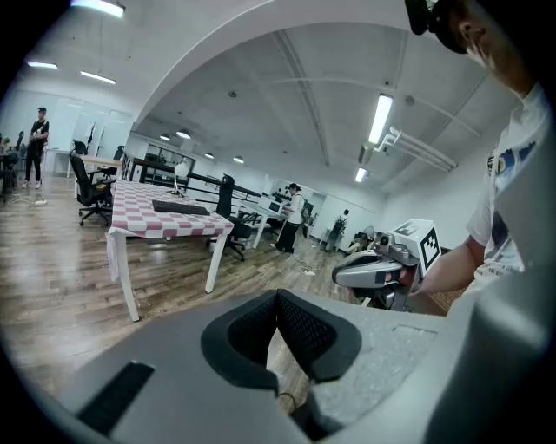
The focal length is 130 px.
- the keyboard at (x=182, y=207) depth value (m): 0.86
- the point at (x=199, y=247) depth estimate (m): 1.87
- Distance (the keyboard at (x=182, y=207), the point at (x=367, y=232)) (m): 5.90
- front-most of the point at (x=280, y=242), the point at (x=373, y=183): point at (x=280, y=242)
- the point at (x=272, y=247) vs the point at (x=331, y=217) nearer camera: point at (x=272, y=247)
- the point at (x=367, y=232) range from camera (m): 4.77
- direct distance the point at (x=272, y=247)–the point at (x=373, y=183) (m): 4.79
